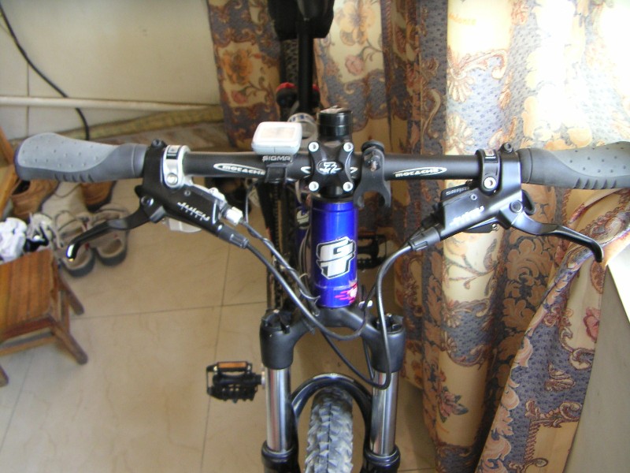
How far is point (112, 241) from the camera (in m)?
1.992
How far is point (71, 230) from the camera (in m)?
1.980
